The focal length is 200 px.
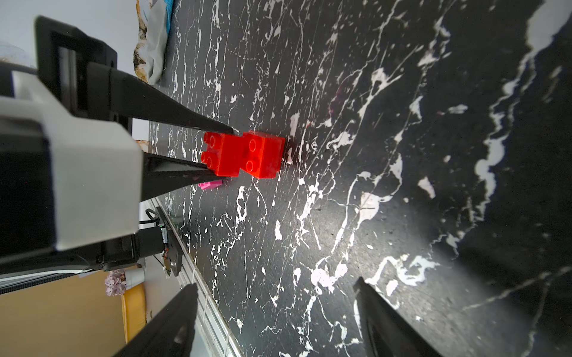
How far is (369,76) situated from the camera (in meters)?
0.134

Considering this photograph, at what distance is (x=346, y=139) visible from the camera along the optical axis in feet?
0.484

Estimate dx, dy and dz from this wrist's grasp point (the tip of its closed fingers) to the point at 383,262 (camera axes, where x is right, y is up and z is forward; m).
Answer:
(0.069, 0.000, 0.037)

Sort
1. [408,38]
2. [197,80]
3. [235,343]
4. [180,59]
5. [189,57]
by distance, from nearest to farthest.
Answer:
[408,38] < [235,343] < [197,80] < [189,57] < [180,59]

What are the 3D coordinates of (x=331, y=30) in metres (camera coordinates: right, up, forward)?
(0.041, 0.108, 0.153)

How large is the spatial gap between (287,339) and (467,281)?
0.553ft

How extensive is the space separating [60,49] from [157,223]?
1.704 feet

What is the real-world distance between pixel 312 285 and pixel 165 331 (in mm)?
137

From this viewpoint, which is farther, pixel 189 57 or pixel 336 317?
pixel 189 57

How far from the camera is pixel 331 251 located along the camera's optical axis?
16.1 centimetres

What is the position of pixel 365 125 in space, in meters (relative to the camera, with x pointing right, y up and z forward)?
(0.060, 0.035, 0.137)

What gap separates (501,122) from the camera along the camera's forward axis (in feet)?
0.303

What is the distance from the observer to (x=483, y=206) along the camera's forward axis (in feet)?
0.321

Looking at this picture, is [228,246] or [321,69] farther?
[228,246]

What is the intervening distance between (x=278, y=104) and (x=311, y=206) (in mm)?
98

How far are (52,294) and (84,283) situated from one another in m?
0.086

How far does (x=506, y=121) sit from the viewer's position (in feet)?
0.300

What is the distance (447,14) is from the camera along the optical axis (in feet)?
0.342

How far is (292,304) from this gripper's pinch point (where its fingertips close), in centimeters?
11.9

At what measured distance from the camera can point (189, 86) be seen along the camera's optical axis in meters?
0.364

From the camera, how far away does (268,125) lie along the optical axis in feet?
0.690

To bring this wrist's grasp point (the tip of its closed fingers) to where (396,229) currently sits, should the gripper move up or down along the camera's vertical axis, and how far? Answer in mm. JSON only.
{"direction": "up", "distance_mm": 22}

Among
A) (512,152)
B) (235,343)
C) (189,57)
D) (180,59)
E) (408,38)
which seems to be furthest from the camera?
(180,59)

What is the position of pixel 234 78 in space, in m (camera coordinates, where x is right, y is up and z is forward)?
(-0.057, 0.122, 0.255)

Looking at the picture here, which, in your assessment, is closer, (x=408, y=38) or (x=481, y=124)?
(x=481, y=124)

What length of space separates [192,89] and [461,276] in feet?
1.321

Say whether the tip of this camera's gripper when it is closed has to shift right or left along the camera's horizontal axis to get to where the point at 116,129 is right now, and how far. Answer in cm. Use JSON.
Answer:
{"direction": "left", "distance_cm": 5.3}
